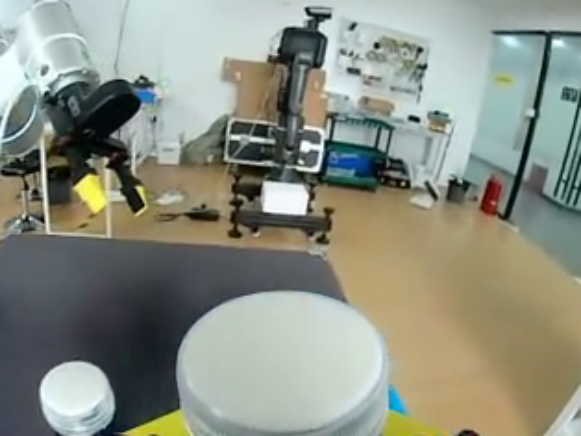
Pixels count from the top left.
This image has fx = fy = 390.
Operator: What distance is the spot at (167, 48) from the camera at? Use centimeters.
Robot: Approximately 393.1 cm.
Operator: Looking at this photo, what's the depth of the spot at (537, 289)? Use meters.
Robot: Approximately 2.556 m.
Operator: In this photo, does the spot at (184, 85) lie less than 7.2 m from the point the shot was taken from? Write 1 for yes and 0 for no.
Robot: 1
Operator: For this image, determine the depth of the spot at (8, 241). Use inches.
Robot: Approximately 25.5 in.
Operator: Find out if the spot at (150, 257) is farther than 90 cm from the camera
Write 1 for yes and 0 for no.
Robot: 0
